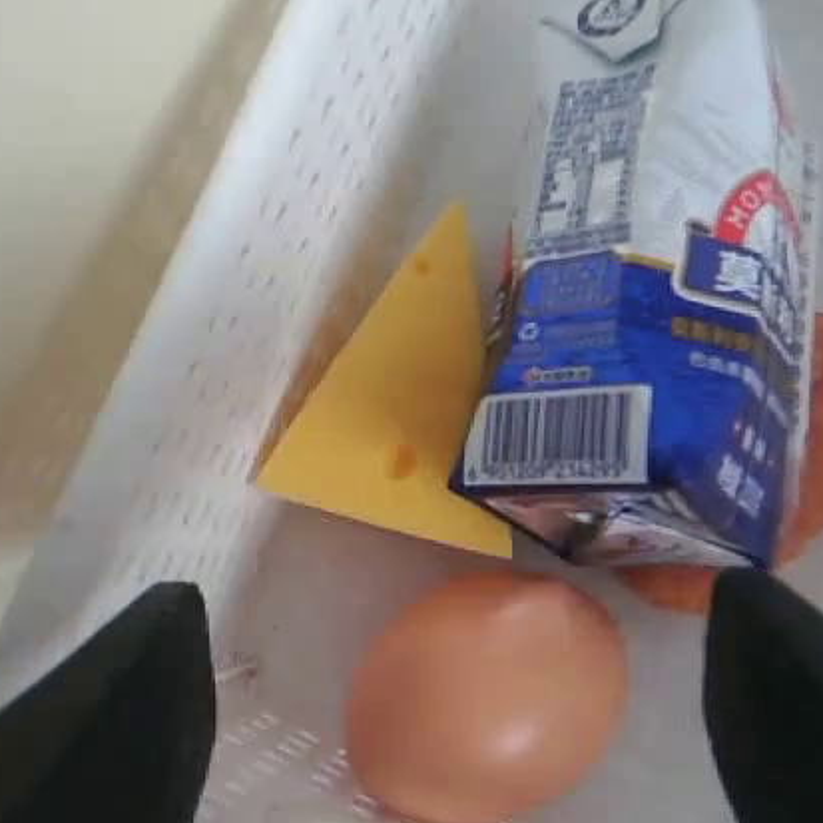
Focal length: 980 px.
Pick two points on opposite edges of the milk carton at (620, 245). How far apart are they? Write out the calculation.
Real size ~ 5.5 cm
Endpoints: (515, 229), (809, 275)
Apparent size = sqrt((809 - 515)**2 + (275 - 229)**2) = 298 px
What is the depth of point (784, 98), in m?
0.183
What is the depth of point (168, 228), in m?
0.230
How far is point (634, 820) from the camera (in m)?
0.200
